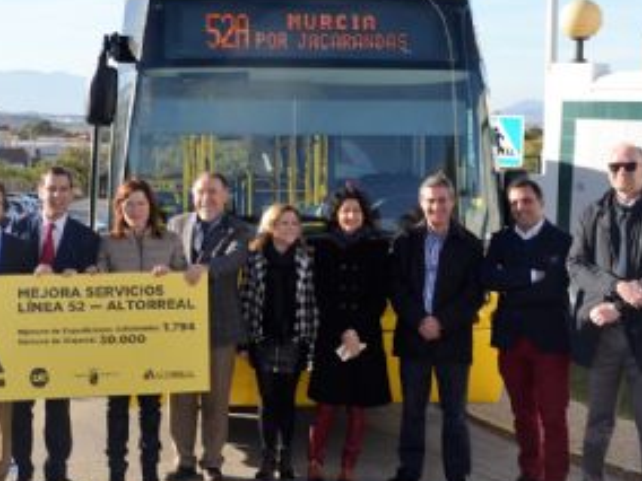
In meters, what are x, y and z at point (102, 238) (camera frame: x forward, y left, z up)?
(6.46, 1.34, 0.01)

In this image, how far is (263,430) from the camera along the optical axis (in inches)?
269

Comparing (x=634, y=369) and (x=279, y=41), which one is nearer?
(x=634, y=369)

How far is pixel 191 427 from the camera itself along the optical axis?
6.78 metres

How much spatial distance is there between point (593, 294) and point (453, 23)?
2481mm

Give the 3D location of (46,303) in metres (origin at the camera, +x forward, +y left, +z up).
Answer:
(6.20, 1.63, -0.38)

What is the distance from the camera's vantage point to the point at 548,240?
6.43 meters

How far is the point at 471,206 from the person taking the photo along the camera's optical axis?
7616mm

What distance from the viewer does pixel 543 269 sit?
642 centimetres

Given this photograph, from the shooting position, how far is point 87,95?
7.28 metres

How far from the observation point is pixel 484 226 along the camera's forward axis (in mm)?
7538

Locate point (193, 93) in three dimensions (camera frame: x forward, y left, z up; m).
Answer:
(7.39, 0.89, 1.03)

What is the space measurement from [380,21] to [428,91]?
24.0 inches

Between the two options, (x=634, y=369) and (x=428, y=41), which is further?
(x=428, y=41)

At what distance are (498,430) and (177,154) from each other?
3.56 meters

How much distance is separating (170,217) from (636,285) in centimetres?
299

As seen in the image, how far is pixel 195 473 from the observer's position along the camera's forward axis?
269 inches

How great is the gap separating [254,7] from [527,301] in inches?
114

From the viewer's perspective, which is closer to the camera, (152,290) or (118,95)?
(152,290)

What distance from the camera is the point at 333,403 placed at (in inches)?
261

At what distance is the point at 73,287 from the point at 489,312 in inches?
107
